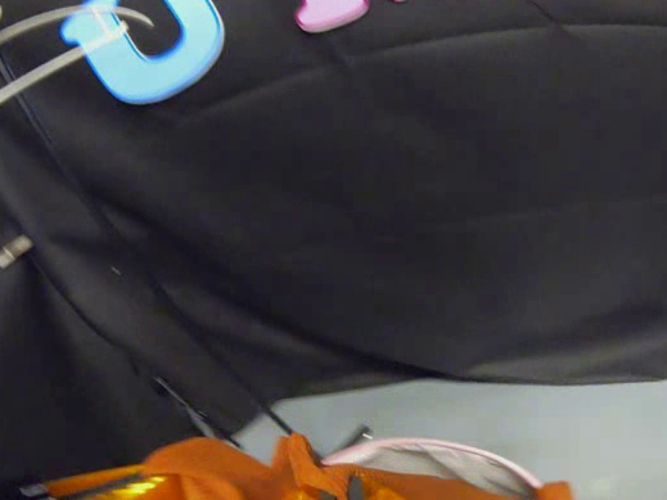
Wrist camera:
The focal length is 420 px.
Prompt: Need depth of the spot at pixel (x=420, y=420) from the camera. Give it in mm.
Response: Around 1077mm

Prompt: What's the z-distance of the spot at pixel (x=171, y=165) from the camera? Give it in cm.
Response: Around 71.0cm

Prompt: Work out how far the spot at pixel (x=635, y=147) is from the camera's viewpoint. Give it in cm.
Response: Around 52.7cm

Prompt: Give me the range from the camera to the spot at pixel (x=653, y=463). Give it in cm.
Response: Around 67.8cm

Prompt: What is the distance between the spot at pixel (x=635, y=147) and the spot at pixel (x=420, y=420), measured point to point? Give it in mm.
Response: Around 975mm

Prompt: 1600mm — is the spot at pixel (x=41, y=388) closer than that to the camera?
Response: Yes

